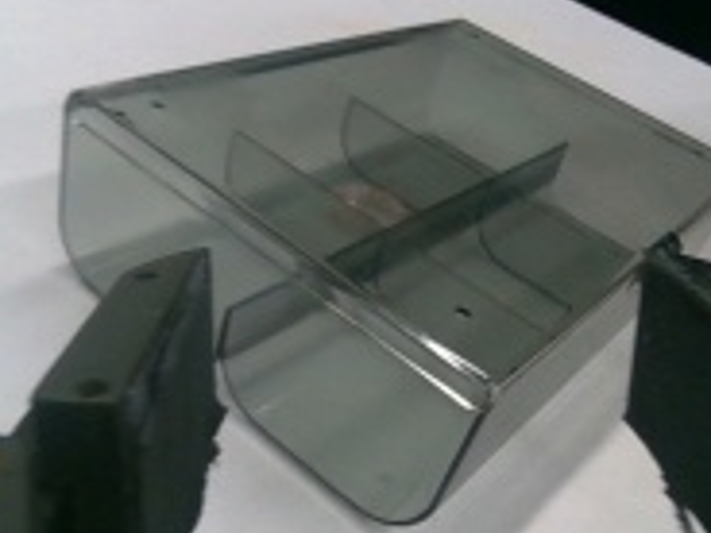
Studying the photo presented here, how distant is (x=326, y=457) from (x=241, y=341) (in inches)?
1.25

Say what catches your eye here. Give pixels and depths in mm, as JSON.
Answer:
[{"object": "box", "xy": [399, 249], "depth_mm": 242}]

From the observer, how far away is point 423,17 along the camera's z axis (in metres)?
0.492

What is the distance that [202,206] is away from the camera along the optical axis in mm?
180

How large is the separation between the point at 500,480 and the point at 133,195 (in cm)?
11.0

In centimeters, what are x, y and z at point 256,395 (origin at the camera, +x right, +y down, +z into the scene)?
(-2.3, 3.0, 19.1)

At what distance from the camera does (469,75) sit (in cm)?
32.9

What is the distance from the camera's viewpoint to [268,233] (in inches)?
6.80

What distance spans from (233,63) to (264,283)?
3.65 inches

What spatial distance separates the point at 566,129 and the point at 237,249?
177mm

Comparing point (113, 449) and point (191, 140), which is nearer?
point (113, 449)

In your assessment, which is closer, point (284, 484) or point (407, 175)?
point (284, 484)

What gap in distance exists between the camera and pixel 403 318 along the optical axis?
161 millimetres

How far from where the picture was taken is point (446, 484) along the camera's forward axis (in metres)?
0.163

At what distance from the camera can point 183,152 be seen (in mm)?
238

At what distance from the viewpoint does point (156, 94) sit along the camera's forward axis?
217mm

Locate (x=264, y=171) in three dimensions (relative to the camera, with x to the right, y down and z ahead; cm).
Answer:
(-2.7, -2.8, 25.0)

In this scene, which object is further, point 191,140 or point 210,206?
point 191,140
